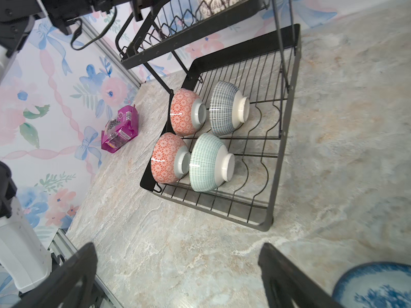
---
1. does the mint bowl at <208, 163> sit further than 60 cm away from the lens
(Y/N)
N
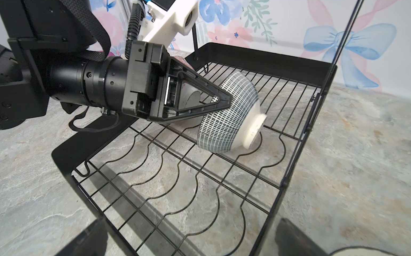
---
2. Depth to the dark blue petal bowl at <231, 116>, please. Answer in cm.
21.6
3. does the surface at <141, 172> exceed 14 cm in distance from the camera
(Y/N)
Y
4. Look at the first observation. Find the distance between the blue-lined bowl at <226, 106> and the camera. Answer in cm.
35.8
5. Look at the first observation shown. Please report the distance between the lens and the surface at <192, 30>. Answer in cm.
24.5
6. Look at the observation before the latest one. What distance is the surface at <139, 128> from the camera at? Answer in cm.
66.9
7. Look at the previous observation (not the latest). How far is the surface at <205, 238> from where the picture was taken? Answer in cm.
35.4
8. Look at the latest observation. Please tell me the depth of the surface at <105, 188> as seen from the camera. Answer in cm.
28.6
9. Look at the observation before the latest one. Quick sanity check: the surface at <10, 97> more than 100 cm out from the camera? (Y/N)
N
